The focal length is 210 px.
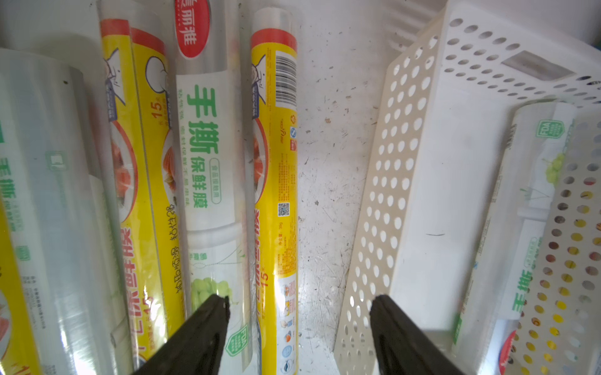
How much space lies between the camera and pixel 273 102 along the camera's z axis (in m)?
0.168

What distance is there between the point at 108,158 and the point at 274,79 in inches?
6.08

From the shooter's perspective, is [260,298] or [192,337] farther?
[260,298]

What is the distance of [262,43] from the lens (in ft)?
0.546

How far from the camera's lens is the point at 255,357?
8.67 inches

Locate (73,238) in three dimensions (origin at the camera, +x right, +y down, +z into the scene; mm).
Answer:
(-157, 34, 145)

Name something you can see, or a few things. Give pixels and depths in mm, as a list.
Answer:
- yellow roll [276,161]: 172 mm

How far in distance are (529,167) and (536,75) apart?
3.46 inches

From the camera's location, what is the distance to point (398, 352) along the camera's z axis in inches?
2.75

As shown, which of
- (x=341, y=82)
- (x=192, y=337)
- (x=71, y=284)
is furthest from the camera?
(x=341, y=82)

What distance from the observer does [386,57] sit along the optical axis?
0.224m

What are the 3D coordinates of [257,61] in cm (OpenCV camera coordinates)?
(-3.4, -9.5, 17.0)

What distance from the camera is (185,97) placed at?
148mm

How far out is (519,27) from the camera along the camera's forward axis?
0.157m

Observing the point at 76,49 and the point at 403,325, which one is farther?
the point at 76,49

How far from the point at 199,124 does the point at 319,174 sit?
12.0 centimetres

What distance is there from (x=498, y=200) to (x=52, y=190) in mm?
412

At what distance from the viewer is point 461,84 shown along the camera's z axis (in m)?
0.227
